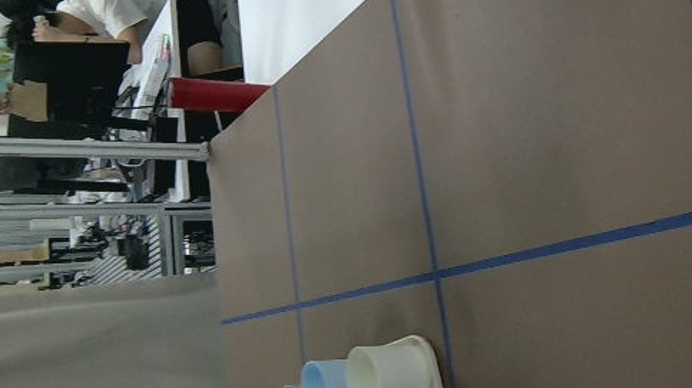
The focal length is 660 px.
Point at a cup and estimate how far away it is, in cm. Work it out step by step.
Position in the image: (386, 374)
Edges: (348, 387), (425, 356)
Size in the image = sqrt((425 - 348)**2 + (387 - 356)**2) = 83 px
True size ~ 10.0 cm
Depth = focal length * true size / size in the image = 660 * 10.0 / 83 = 79.5 cm
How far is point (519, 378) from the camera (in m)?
0.67
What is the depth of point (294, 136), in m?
1.14
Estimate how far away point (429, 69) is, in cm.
81.1
